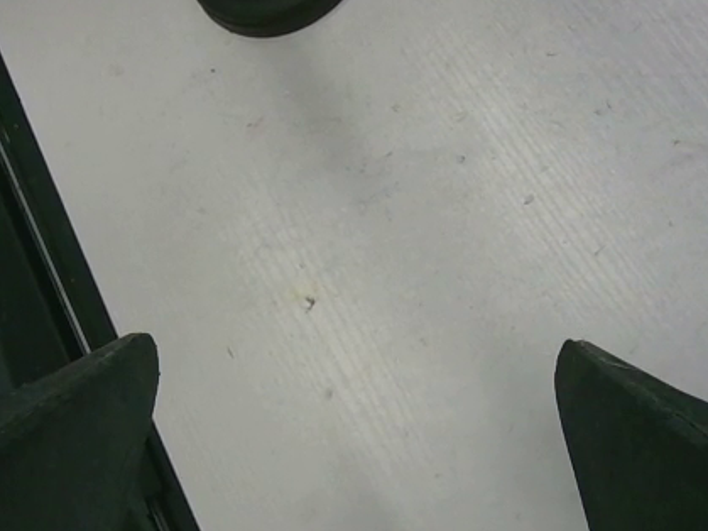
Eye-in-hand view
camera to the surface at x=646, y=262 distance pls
I'd estimate 286 millimetres.
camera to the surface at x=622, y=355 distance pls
I'd estimate 283 millimetres.
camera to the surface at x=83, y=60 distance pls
I'd estimate 404 millimetres.
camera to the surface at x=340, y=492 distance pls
I'd estimate 314 millimetres.
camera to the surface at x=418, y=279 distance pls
I'd estimate 317 millimetres.
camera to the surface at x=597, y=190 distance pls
I'd estimate 297 millimetres.
